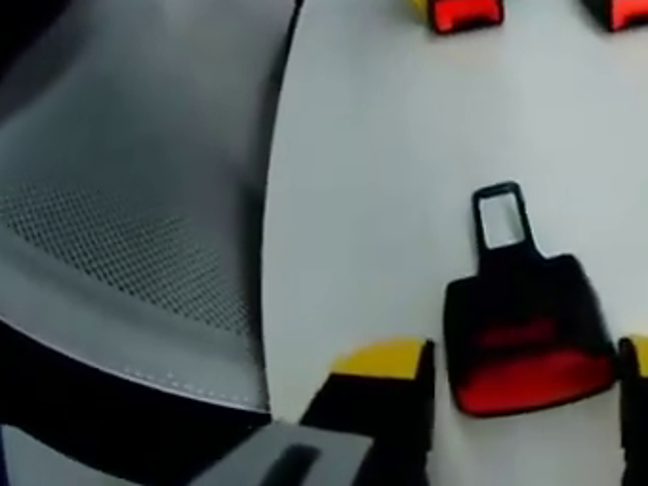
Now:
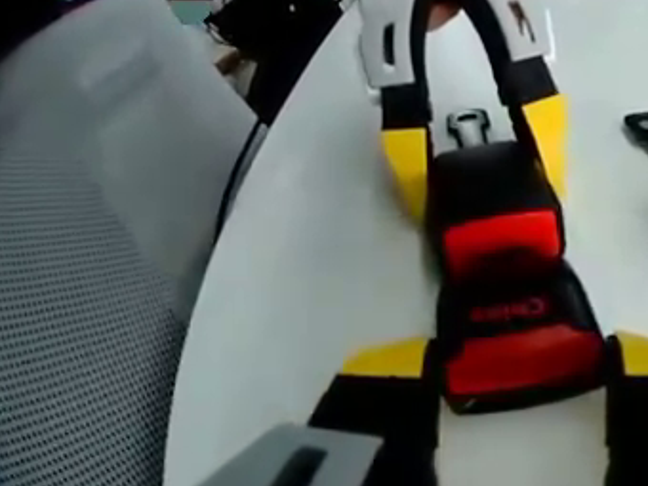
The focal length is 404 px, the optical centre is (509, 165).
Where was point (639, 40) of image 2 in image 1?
out of view
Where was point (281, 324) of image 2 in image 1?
[350, 82]
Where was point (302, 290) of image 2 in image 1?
[360, 64]
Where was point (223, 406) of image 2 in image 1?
[315, 131]
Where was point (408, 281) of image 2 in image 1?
[428, 43]
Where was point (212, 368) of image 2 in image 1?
[303, 119]
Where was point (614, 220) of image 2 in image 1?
[549, 1]
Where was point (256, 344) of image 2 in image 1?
[334, 95]
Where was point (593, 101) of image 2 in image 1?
out of view
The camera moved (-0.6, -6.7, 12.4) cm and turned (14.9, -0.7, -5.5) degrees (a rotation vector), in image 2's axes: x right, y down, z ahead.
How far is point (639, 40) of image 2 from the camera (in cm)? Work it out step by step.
Match in image 1: out of view, so can't triangulate
Estimated depth ~ 38.4 cm
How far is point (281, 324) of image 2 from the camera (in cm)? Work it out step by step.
Match in image 1: (350, 82)
Lens distortion: too large to triangulate
Estimated depth ~ 14.2 cm
